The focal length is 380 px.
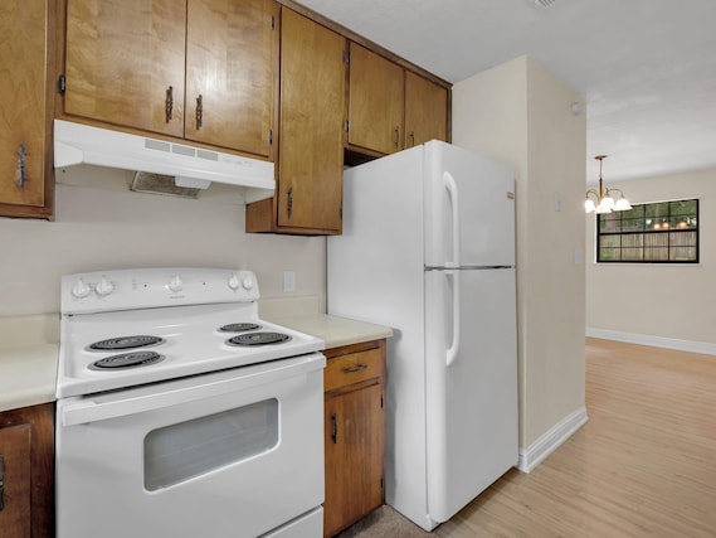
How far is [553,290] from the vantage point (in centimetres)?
254

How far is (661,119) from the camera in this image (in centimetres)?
324

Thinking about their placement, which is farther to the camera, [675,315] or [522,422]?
[675,315]

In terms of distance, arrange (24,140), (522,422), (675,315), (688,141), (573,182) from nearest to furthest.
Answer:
(24,140)
(522,422)
(573,182)
(688,141)
(675,315)

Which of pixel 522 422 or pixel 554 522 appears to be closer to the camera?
pixel 554 522

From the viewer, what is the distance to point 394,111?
2.27 metres

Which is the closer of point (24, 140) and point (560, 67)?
point (24, 140)

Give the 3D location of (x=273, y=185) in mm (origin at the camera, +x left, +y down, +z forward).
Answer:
(362, -356, 1630)

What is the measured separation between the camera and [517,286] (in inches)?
90.5

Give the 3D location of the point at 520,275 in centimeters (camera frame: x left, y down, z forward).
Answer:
(-97, 4, 229)

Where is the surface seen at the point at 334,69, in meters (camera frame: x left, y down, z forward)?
(0.13, -1.04, 1.98)

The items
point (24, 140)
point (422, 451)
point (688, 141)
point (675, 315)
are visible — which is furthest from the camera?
point (675, 315)

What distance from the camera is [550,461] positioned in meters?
2.36

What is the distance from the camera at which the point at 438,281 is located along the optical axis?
5.62 feet

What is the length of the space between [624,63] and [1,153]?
311 centimetres

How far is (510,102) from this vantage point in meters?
2.33

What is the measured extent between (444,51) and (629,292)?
16.9ft

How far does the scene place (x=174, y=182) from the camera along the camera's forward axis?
1622 millimetres

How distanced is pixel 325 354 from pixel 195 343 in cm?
51

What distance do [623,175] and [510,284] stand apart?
4567 mm

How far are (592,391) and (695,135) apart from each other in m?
2.62

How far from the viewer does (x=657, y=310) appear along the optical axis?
5390mm

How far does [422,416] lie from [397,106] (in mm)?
1732
